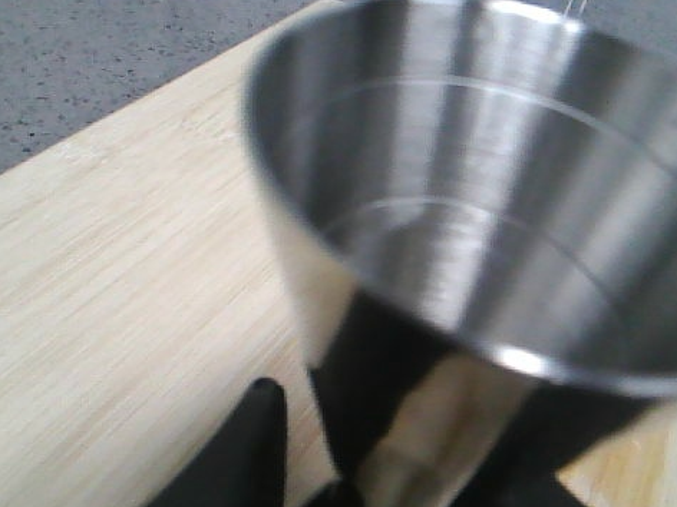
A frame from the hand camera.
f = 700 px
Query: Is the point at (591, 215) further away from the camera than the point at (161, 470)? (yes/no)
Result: no
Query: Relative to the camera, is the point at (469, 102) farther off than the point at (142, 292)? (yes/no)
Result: no
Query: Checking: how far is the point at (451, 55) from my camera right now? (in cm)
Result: 10.1 cm
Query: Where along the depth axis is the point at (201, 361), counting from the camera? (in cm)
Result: 17.5 cm
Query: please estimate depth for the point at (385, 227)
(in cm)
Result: 11.5 cm
